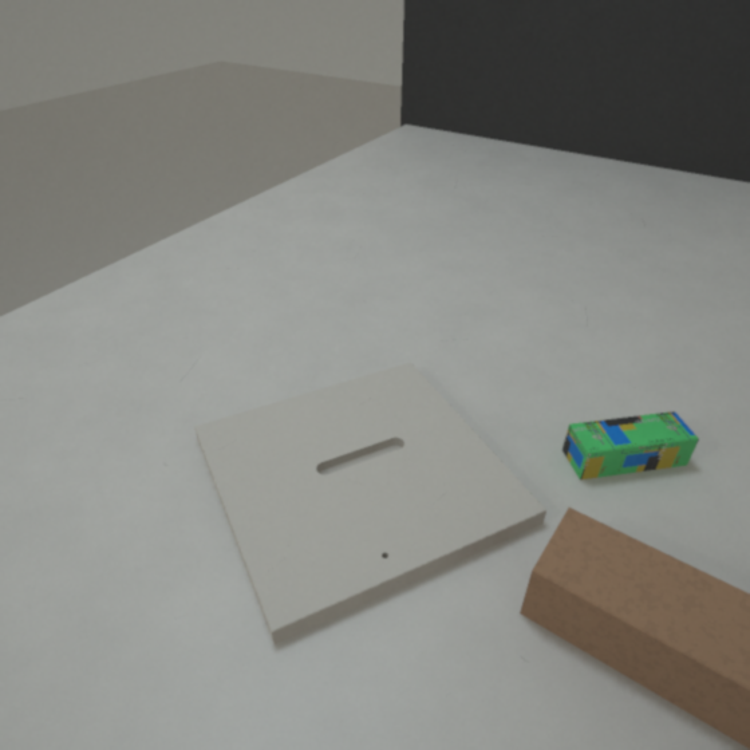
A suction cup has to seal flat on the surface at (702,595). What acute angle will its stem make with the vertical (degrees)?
0
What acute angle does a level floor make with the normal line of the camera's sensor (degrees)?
38
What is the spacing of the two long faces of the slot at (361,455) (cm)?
1.2
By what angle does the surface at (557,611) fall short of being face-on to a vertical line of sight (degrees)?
90
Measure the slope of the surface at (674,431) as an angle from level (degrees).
0
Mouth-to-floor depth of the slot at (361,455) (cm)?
0.8
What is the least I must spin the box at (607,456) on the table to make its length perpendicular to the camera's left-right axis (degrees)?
80
